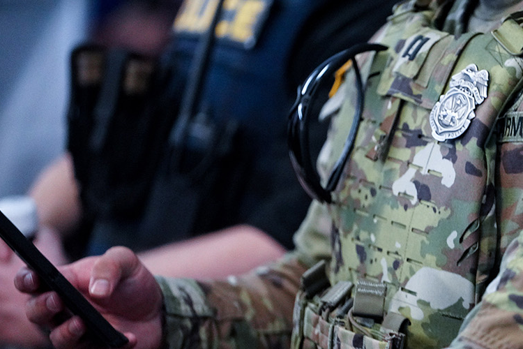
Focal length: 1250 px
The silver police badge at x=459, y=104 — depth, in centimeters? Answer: 117.5 cm
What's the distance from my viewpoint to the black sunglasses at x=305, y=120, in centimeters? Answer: 128.8 cm
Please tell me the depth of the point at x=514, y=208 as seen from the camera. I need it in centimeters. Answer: 114.0 cm
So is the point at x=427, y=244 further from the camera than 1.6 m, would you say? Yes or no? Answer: no
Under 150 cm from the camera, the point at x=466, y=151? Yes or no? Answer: yes
